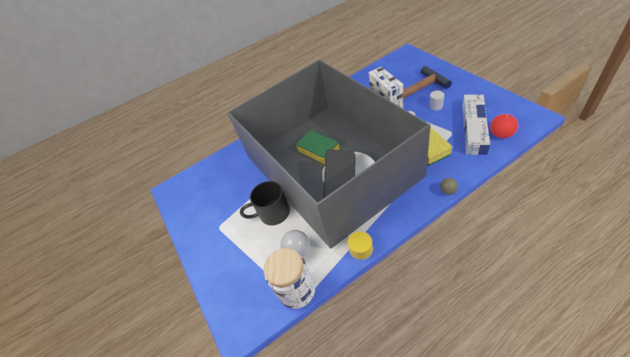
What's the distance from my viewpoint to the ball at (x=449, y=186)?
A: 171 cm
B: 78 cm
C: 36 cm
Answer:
B: 78 cm
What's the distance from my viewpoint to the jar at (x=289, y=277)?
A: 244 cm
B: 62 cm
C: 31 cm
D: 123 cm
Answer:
B: 62 cm
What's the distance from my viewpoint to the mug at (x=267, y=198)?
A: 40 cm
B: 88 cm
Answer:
B: 88 cm
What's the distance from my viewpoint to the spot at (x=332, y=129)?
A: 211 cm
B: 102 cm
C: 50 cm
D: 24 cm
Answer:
B: 102 cm
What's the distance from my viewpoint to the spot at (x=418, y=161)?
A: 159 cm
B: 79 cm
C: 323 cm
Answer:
B: 79 cm
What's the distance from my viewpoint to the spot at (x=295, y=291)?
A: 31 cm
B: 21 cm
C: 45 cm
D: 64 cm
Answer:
D: 64 cm
